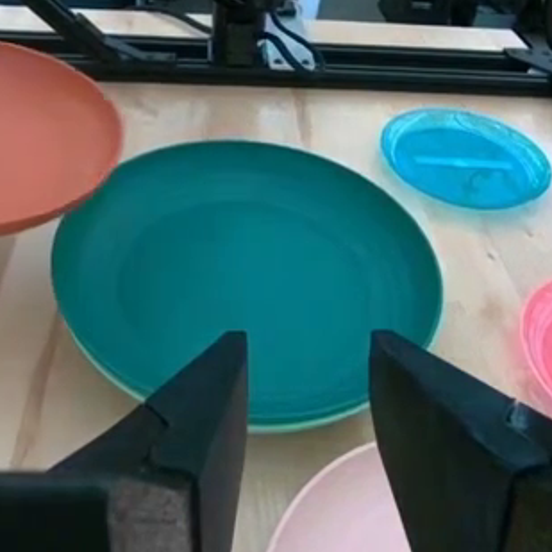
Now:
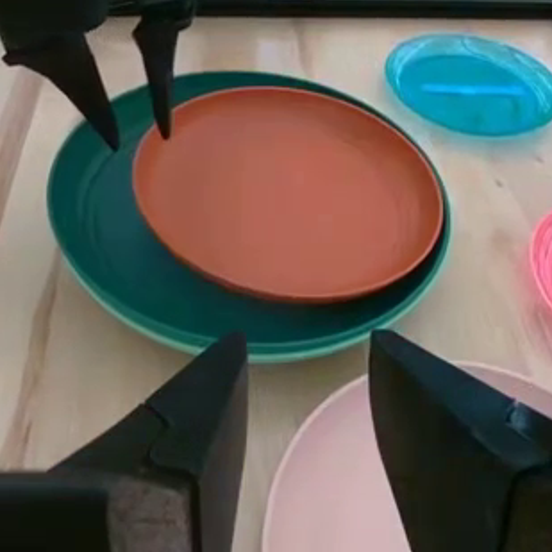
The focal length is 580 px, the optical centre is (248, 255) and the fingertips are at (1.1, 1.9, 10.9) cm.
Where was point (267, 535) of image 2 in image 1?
out of view
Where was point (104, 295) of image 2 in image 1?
[99, 358]
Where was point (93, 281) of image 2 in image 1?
[89, 343]
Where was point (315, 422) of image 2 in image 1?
[312, 490]
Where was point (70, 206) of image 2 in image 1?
[71, 267]
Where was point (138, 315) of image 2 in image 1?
[130, 379]
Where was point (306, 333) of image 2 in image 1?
[299, 405]
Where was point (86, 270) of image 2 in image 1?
[83, 332]
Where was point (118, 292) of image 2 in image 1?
[112, 356]
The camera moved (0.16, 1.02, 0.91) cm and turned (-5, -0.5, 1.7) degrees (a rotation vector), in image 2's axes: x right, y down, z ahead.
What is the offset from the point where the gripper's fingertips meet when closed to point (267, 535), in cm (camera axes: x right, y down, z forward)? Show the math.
Match in image 1: out of view, so can't triangulate
Depth ~ 26.0 cm
Right of the camera = (x - centre x) * depth / focal length = (267 - 248) * 26.0 / 580 = 0.9 cm
Down from the camera = (y - centre y) * depth / focal length = (535 - 255) * 26.0 / 580 = 12.6 cm
From the fingertips = (right, down, depth) - fingertips = (0.9, 12.6, 26.0) - (1.1, 1.9, 10.9) = (-0.2, 10.7, 15.1) cm
Between the fingers? no
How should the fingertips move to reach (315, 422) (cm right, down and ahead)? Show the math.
Match in image 1: (312, 490)
Lens distortion: small
Without the rotation = (312, 490) rotated by (5, 0.5, -1.7) degrees = (321, 431)
Parallax in y = 431 - 422 = 9 px, too small to triangulate
Depth ~ 29.1 cm
Right of the camera = (x - centre x) * depth / focal length = (315 - 248) * 29.1 / 580 = 3.4 cm
Down from the camera = (y - centre y) * depth / focal length = (422 - 255) * 29.1 / 580 = 8.4 cm
From the fingertips = (right, down, depth) - fingertips = (3.4, 8.4, 29.1) - (1.1, 1.9, 10.9) = (2.3, 6.5, 18.2) cm
Between the fingers? no
